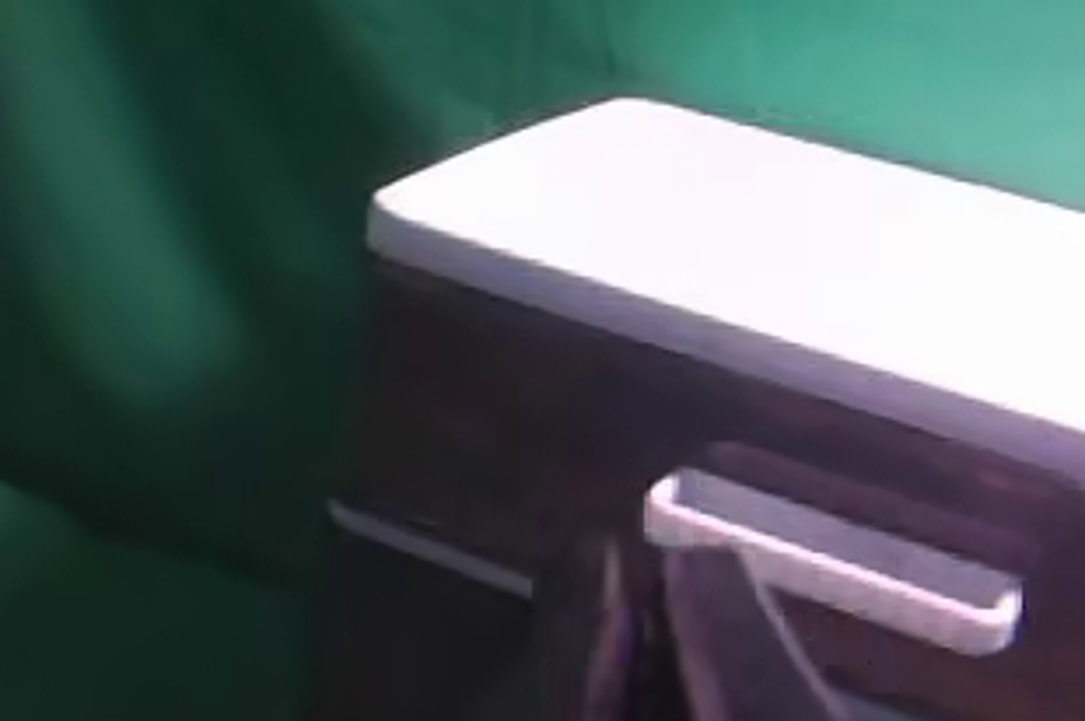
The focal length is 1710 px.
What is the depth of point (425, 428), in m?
0.524
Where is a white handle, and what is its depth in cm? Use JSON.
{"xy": [890, 582], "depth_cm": 44.8}
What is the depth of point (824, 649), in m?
0.490
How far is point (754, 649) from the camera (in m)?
0.098
